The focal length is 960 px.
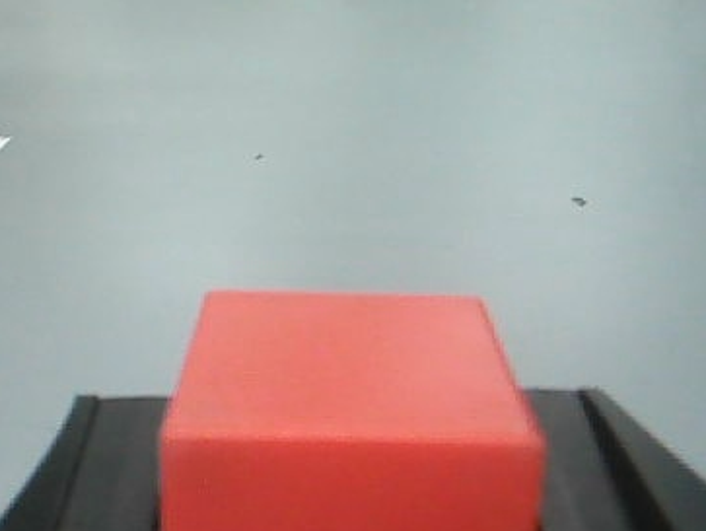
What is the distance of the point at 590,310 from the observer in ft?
5.405

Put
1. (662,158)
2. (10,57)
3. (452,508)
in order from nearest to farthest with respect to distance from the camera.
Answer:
1. (452,508)
2. (662,158)
3. (10,57)

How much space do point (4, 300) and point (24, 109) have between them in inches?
28.78

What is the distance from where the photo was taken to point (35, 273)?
1.953 meters

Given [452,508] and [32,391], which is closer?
[452,508]

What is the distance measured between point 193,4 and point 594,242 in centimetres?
167.6

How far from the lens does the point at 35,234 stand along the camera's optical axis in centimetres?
207.9

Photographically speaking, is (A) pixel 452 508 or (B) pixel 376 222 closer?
(A) pixel 452 508

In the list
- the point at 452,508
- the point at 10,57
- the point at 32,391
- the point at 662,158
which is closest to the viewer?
the point at 452,508

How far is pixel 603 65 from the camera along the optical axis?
2424 millimetres

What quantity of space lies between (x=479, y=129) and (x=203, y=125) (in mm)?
656

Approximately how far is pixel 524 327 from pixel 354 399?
1527mm

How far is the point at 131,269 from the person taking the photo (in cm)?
195.6

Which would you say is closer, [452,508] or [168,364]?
[452,508]

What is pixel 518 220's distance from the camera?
188.2 cm

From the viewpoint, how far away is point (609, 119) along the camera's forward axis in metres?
2.185

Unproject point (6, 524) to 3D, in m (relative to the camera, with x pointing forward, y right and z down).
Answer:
(0.091, -0.032, 0.024)

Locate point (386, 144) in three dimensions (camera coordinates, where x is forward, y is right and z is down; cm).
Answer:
(215.8, 7.6, -27.2)

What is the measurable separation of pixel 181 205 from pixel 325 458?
75.85 inches

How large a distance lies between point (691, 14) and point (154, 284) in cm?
168.7

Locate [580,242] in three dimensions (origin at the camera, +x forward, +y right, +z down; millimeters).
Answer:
(1810, 425, -45)

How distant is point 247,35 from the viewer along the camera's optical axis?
2.726m

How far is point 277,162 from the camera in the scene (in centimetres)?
212.4
